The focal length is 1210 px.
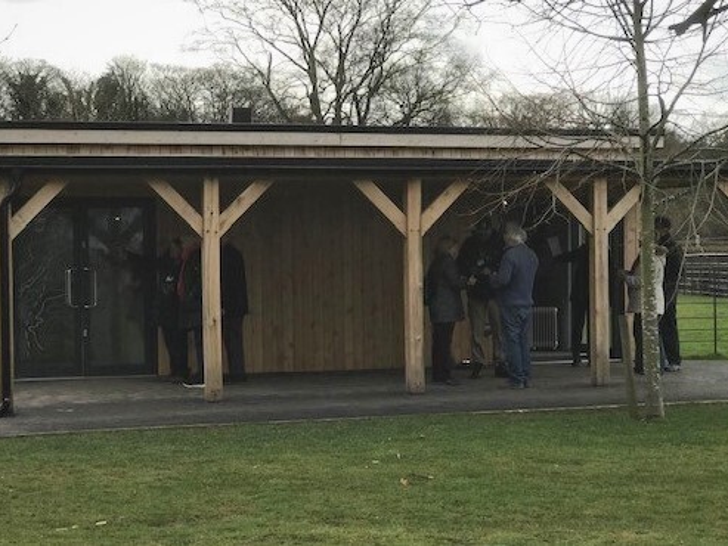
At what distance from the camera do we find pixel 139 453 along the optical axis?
32.2 ft

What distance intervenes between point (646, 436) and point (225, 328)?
647 cm

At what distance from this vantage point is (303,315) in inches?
663

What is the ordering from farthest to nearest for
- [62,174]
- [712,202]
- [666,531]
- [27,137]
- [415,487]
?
[27,137] > [62,174] > [712,202] > [415,487] > [666,531]

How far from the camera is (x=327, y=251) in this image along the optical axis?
16.9 meters

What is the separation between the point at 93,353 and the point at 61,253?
55.2 inches

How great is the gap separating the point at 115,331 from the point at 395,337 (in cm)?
388

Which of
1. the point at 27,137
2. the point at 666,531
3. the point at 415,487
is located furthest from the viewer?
the point at 27,137

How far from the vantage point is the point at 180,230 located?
53.9ft

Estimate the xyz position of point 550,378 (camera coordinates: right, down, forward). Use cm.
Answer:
(236, 134, 1535)

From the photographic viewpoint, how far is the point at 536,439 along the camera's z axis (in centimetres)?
1032

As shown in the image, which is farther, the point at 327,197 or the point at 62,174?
the point at 327,197

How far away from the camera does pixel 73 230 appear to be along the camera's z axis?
16.0 m

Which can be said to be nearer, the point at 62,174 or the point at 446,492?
the point at 446,492

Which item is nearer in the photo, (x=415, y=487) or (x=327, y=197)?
(x=415, y=487)

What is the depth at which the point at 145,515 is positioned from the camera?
752cm

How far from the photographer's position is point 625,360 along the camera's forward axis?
37.3 ft

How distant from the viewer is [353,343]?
55.9 feet

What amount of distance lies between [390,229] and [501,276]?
367 cm

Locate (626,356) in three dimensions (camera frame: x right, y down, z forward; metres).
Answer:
(2.47, 0.78, 11.38)

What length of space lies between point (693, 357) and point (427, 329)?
13.9ft

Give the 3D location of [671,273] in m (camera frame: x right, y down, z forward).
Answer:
(3.92, 0.01, 15.43)

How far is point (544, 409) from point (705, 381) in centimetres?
338
